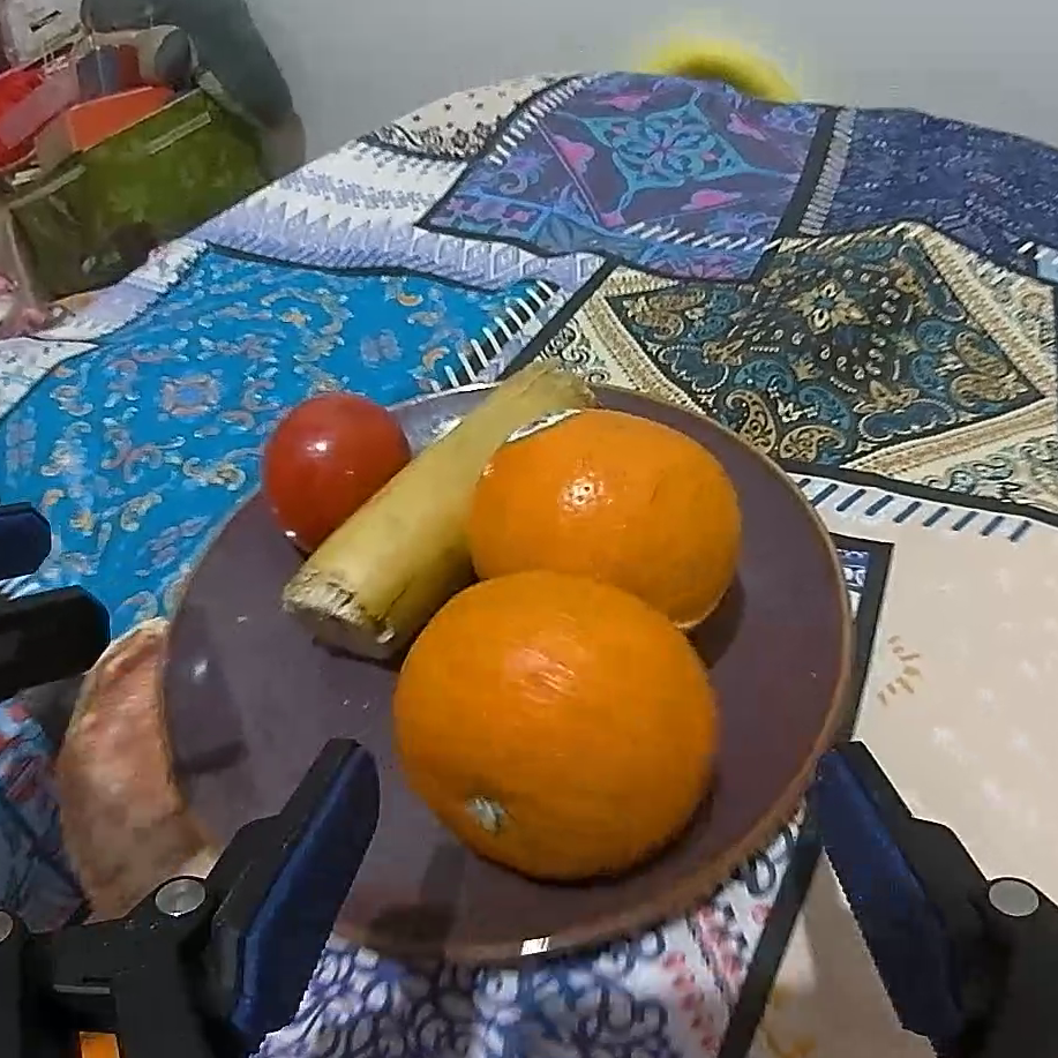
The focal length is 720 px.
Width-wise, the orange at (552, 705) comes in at 2.4 inches.
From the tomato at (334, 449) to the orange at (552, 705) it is 4.7 inches.
